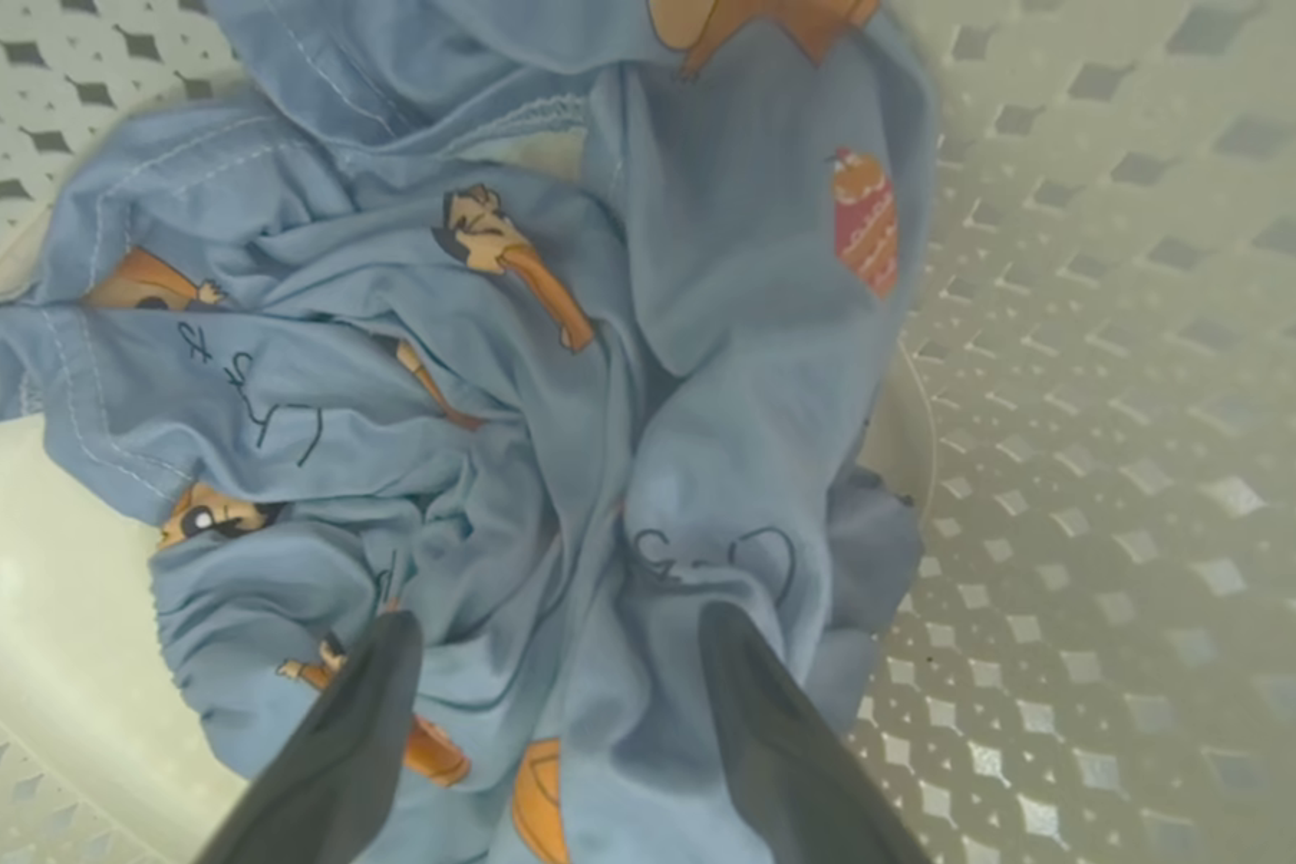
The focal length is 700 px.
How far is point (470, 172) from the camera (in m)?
0.141
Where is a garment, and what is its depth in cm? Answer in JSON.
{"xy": [520, 371], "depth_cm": 13.3}
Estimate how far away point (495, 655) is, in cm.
11.3
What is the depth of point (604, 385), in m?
0.123
